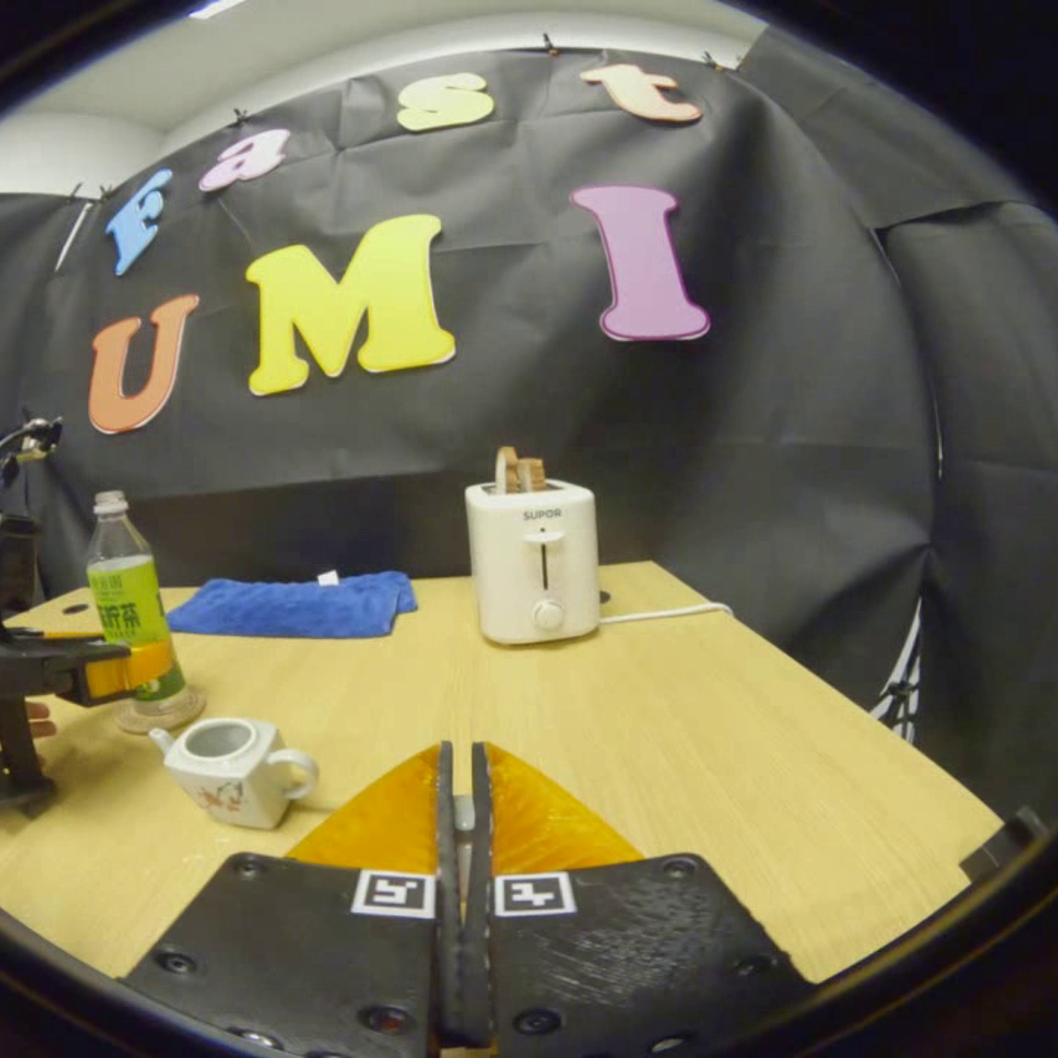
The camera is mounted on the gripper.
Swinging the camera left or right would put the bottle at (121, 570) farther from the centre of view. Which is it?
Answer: right
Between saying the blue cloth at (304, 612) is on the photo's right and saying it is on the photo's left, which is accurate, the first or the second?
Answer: the second
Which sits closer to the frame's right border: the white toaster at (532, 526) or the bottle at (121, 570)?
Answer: the white toaster
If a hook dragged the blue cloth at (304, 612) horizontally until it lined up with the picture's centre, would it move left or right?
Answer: right
